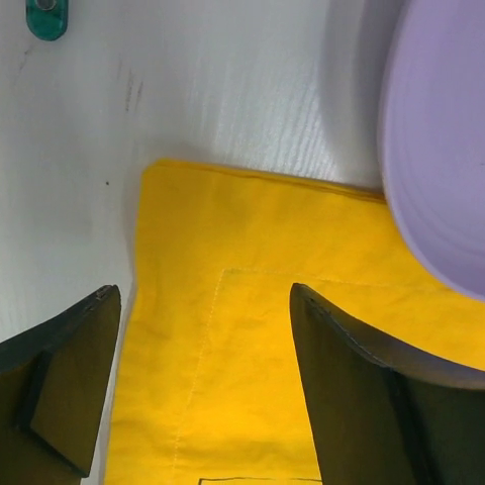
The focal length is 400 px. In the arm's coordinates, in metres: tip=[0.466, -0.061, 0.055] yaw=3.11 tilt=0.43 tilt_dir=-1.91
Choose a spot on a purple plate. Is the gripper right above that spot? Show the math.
Purple plate: pixel (451, 95)
Going straight down, the gripper lands at: (195, 258)
Gap right in the picture ≈ 0.101 m
Gap up in the picture ≈ 0.065 m
Picture right, in the arm's axes = (cos(yaw), sin(yaw)) = (cos(3.11), sin(3.11)) = (-1.000, 0.032)
Picture up, in the arm's axes = (-sin(yaw), cos(yaw)) = (-0.032, -1.000)
Move = gap right × picture right + gap up × picture up = 0.101 × (-1.000, 0.032) + 0.065 × (-0.032, -1.000) = (-0.103, -0.062) m
Goal = tip + move = (0.466, -0.061) + (-0.103, -0.062) = (0.363, -0.123) m
Distance to move = √((-0.103)² + (-0.062)²) = 0.120 m
Lined up (within 0.02 m)? 0.120 ≥ 0.02, so no
